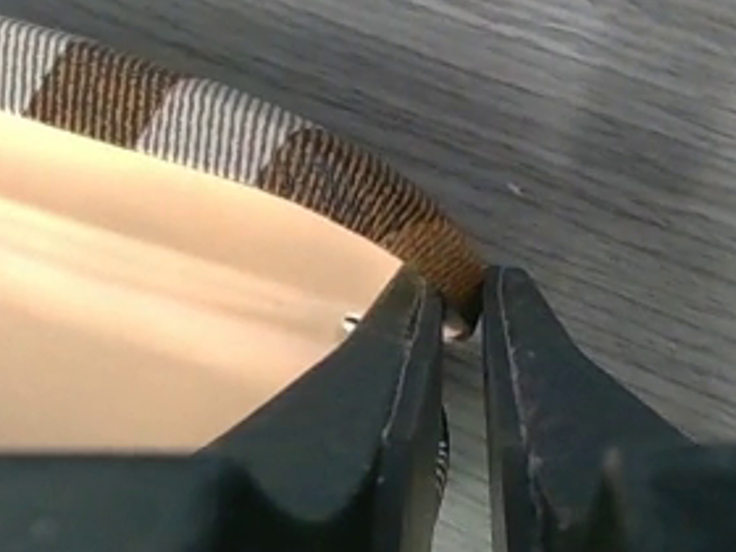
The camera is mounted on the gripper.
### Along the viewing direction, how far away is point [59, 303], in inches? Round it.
It's about 8 in away.

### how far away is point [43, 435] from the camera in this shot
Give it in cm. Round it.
It's roughly 18 cm from the lens.

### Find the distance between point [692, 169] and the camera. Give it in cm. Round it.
Estimated at 15 cm.

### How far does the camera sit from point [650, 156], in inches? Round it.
Its depth is about 6 in.

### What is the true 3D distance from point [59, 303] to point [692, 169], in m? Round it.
Around 0.11 m.

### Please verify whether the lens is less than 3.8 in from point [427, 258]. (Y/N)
N

